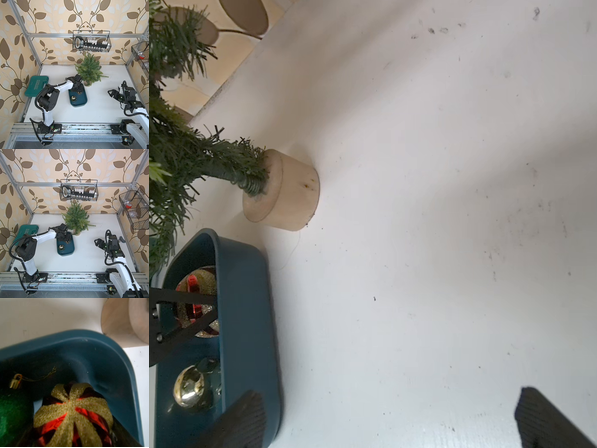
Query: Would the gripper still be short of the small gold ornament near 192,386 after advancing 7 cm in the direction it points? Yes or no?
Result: Yes.
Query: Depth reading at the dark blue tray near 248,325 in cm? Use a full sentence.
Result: The dark blue tray near 248,325 lies at roughly 30.7 cm from the camera.
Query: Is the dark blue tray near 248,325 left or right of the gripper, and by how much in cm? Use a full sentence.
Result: The lateral shift required before the jaws line up with the dark blue tray near 248,325 is 14.9 cm left.
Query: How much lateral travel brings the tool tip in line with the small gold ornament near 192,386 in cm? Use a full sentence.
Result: Compared with the fingertips, the small gold ornament near 192,386 sits off to the side by 23.3 cm left.
